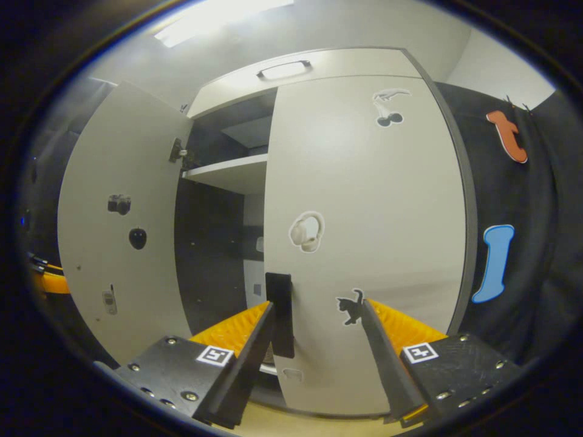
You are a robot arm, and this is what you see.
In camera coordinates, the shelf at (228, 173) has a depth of 14.4 inches.
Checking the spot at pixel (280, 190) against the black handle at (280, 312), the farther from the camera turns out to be the spot at pixel (280, 190).
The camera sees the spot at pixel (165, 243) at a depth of 12.6 inches.
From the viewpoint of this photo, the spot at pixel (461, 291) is 5.8 inches away.
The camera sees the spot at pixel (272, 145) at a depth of 10.0 inches.
